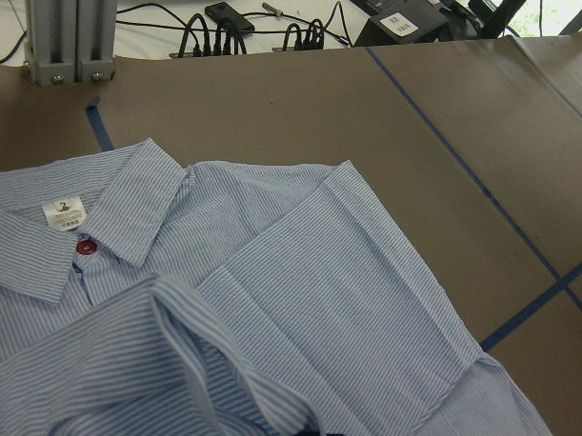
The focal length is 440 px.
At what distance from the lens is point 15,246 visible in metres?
0.300

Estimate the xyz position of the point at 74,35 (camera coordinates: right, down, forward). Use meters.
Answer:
(-0.174, -0.147, 0.357)

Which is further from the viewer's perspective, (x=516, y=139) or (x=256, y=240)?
(x=516, y=139)

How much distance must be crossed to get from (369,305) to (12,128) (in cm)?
32.3

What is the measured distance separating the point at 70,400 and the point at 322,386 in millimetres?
179

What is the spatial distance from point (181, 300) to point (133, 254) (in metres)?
0.150

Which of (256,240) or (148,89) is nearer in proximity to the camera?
(256,240)

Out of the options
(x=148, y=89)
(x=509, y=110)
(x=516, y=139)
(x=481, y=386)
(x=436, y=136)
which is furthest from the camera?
(x=509, y=110)

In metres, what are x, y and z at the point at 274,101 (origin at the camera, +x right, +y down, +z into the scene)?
(-0.018, -0.129, 0.492)

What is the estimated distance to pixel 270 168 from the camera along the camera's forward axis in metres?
0.431

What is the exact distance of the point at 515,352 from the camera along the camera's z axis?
41.2 cm

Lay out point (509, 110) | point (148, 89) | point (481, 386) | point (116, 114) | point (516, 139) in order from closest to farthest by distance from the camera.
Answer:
point (481, 386) → point (116, 114) → point (148, 89) → point (516, 139) → point (509, 110)

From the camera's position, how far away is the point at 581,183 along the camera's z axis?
2.121ft

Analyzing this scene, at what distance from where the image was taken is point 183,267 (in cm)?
33.8

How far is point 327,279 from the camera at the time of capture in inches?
14.95

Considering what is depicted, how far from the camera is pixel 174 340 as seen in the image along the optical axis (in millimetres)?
187

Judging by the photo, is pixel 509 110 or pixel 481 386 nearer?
pixel 481 386

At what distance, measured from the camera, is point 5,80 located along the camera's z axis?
14.54 inches

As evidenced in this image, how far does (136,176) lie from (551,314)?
0.430 m

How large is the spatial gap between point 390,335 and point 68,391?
0.251m

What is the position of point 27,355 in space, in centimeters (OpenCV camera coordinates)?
(-14.8, 7.7, 24.7)

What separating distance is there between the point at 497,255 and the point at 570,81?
1.933 ft

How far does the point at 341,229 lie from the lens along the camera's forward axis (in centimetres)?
41.8
